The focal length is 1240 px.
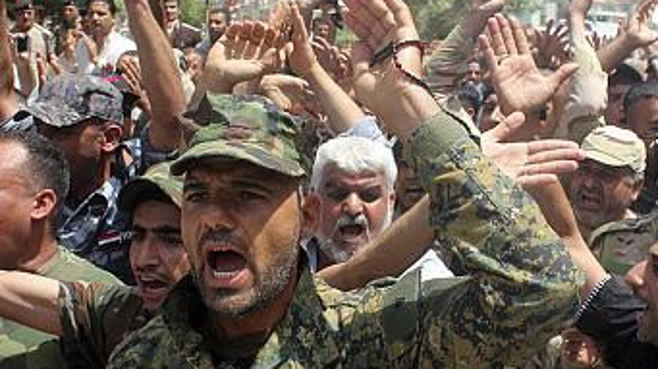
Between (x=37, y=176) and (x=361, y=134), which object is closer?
(x=37, y=176)

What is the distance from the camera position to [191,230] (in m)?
2.37

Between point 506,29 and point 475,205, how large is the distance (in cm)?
102

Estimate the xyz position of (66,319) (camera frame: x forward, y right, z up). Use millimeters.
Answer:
(2988, -626, -323)

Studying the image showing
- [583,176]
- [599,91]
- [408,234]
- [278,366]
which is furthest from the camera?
[599,91]

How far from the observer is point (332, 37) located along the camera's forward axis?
8.50 metres

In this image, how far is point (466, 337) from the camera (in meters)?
2.23

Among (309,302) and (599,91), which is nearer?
(309,302)

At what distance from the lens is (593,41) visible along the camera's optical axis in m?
7.89

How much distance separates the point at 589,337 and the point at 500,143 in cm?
102

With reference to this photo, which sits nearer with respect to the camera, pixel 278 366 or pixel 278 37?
pixel 278 366

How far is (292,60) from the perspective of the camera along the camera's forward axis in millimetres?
4788

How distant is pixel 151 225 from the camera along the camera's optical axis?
321cm

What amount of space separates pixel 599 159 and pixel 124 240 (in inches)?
68.7

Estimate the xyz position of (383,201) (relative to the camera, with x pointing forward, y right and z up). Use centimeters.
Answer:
(376, 16, -5)

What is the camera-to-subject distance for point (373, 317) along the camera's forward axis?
240cm

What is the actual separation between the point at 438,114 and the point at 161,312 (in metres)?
0.68

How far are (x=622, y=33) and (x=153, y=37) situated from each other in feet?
10.3

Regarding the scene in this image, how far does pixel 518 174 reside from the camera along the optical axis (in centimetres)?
238

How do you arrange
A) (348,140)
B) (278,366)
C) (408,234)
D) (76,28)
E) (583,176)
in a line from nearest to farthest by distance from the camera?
1. (278,366)
2. (408,234)
3. (348,140)
4. (583,176)
5. (76,28)

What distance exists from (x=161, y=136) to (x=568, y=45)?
2.60 m

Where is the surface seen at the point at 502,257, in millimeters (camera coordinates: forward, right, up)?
(2156, 305, -129)

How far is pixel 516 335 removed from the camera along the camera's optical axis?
2179mm
